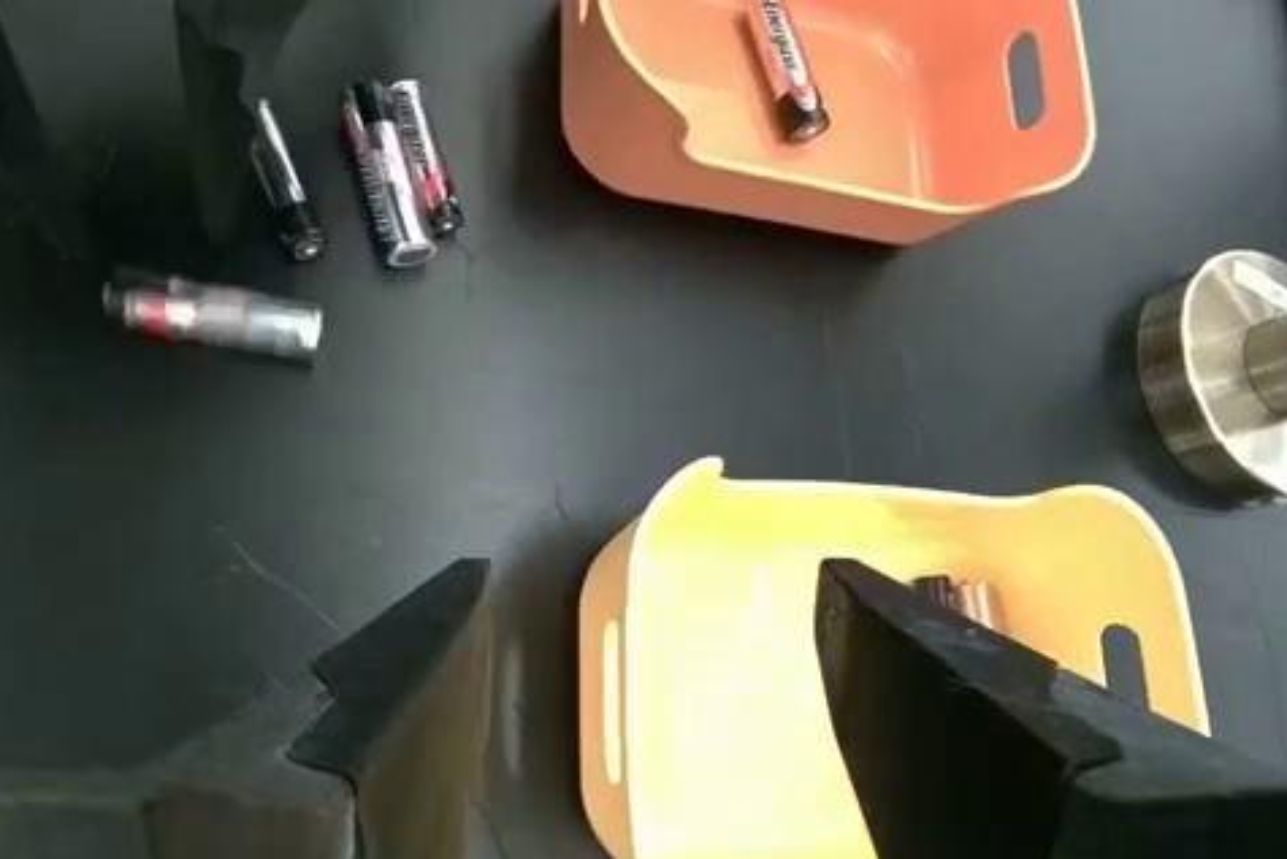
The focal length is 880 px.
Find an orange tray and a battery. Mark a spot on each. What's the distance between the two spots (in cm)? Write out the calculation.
Orange tray: at (944, 144), depth ≈ 30.2 cm
Battery: at (377, 150), depth ≈ 23.0 cm
Offset in the image plane ≈ 18.2 cm
Depth offset = 30.2 - 23.0 = 7.2 cm
Total distance = √(offset in the image plane² + depth offset²) = √(18.2² + 7.2²) = 19.6 cm
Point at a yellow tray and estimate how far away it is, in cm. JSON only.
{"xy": [713, 781], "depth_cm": 22.4}
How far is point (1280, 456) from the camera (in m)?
0.31
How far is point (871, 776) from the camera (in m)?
0.09
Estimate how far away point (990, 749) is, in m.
0.07
